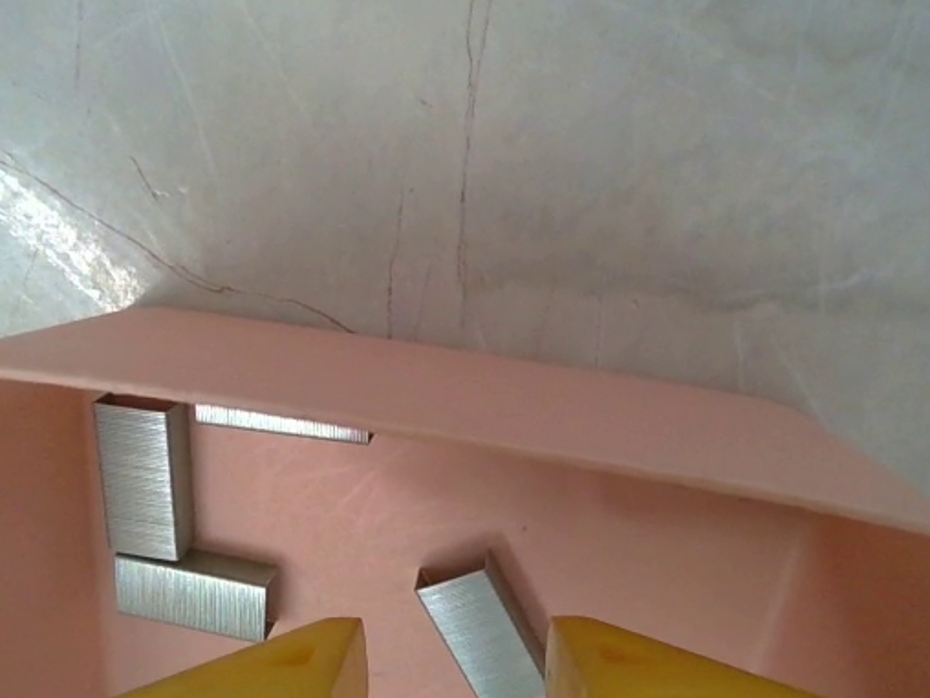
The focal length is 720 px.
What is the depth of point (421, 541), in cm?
11.7
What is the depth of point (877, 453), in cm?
10.4
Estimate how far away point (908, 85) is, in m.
0.09
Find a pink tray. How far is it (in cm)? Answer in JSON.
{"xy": [696, 519], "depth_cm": 10.9}
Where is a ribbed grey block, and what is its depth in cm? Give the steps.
Position in the image: (143, 433)
Endpoints: (104, 479), (192, 475)
Apparent size = √((192 − 104)² + (479 − 475)²) = 88 px
Physical size ≈ 1.4 cm
Depth = focal length × physical size ÷ apparent size = 720 × 1.4 ÷ 88 = 11.5 cm
